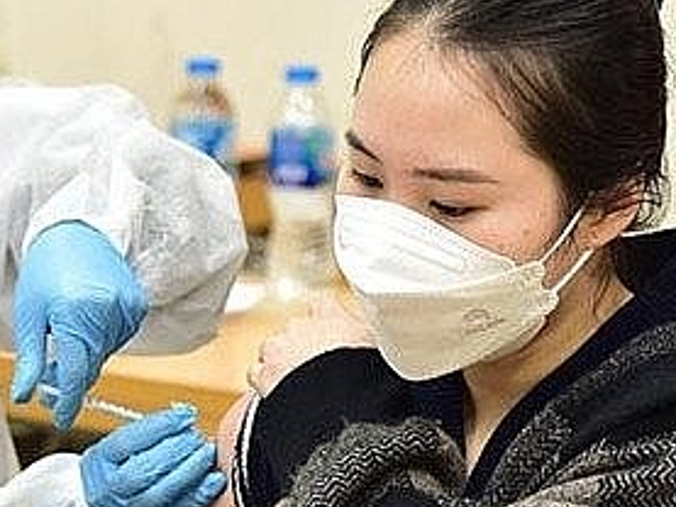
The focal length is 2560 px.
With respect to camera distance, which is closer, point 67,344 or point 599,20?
point 599,20

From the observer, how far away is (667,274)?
65.5 inches

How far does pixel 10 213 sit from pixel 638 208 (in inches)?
27.1

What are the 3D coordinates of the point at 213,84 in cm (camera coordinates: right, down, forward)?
(-19, -27, 401)

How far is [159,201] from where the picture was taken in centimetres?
215

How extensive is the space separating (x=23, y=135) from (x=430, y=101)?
69cm

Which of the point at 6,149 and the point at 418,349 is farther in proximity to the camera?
the point at 6,149

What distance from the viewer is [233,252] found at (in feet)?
7.22

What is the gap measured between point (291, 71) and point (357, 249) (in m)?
2.25

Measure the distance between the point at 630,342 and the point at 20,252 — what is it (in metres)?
0.70

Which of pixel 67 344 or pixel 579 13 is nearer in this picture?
pixel 579 13

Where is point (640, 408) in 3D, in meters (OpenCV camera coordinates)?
(0.18, 0.09, 1.53)

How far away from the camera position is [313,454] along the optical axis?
1.58m

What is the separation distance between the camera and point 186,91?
404cm

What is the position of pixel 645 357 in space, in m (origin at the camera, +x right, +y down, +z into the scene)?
(0.19, 0.06, 1.58)

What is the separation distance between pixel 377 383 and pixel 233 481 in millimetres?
124

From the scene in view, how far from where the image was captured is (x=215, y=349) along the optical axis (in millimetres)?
3092

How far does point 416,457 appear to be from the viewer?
1.55m

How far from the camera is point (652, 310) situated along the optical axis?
5.41 ft

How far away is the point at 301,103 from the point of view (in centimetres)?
387

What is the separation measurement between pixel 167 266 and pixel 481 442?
522mm
